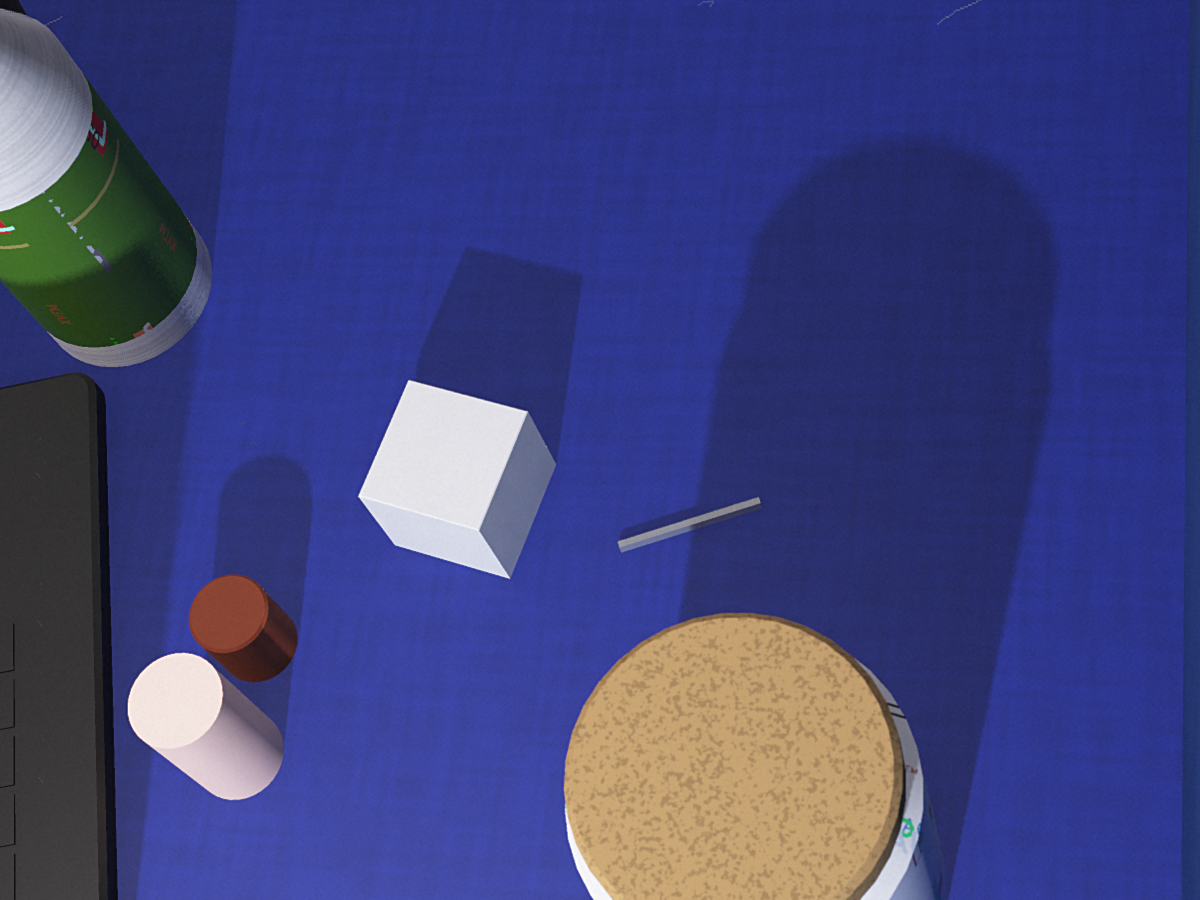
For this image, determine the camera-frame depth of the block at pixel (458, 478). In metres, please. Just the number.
0.673
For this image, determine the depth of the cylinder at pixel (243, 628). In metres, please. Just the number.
0.679
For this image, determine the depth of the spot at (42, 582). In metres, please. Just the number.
0.720
